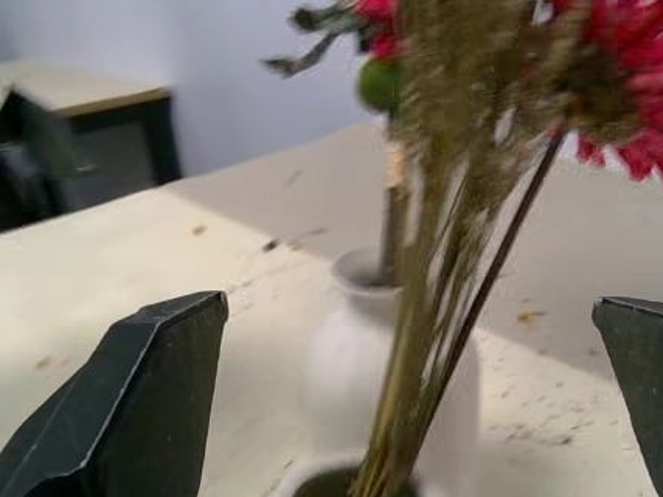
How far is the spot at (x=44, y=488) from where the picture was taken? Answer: Roughly 5.8cm.
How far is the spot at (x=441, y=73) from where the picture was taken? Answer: Roughly 11.2cm.
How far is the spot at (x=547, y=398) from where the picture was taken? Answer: Roughly 36.4cm.
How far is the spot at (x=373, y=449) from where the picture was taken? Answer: Roughly 12.7cm.
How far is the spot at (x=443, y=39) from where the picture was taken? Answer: Roughly 11.2cm.
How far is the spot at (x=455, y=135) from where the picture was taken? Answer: Roughly 11.1cm.
